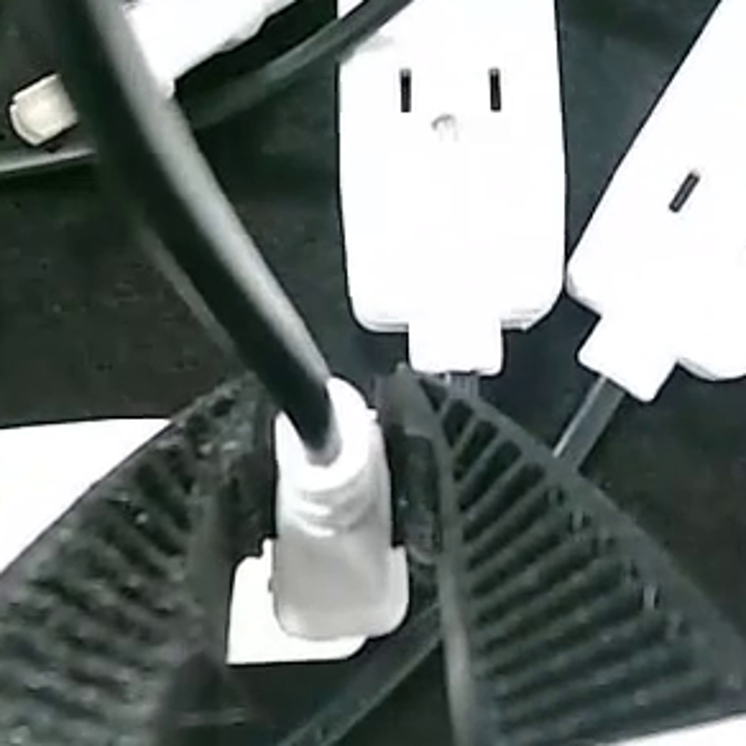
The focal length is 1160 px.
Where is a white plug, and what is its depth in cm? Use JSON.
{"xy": [323, 553], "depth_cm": 12.3}
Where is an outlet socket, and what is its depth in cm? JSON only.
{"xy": [450, 164], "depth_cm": 15.1}
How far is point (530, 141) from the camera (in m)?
0.15
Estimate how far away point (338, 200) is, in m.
0.17
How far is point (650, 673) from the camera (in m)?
0.09
